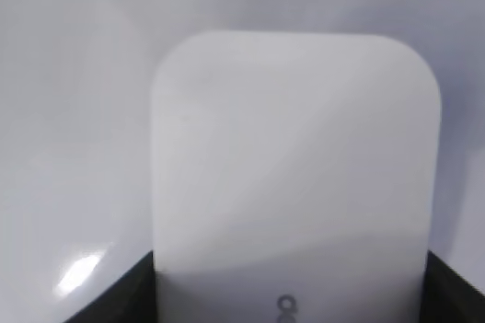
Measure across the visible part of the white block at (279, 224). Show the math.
Physical size ~ 6.2 cm
Endpoints: (154, 224), (429, 224)
Size in the image = 429 - 154 = 275 px
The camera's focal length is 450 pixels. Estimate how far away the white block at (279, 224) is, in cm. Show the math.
Distance from the camera = focal length * physical size / size in the image = 450 * 6.2 / 275 = 10.1 cm
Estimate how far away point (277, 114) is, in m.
0.096
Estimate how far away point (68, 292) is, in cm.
19.0
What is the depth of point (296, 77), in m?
0.095
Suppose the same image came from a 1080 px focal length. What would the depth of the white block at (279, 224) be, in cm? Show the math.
Distance from the camera = focal length * physical size / size in the image = 1080 * 6.2 / 275 = 24.3 cm
